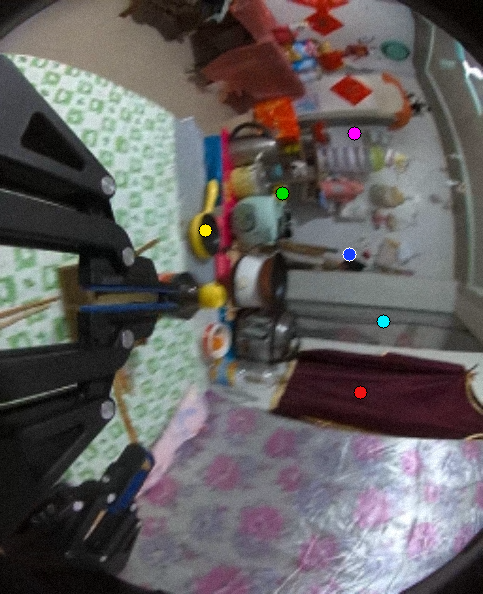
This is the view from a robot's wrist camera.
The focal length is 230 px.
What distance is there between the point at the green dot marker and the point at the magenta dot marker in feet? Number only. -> 3.7
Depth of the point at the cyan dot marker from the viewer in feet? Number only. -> 6.1
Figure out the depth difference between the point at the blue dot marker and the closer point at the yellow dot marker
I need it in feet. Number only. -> 4.5
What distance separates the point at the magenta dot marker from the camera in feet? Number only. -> 5.4
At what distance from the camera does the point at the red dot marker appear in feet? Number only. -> 2.5
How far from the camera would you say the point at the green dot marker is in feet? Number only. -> 6.1
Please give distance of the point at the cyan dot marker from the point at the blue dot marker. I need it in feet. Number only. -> 2.5
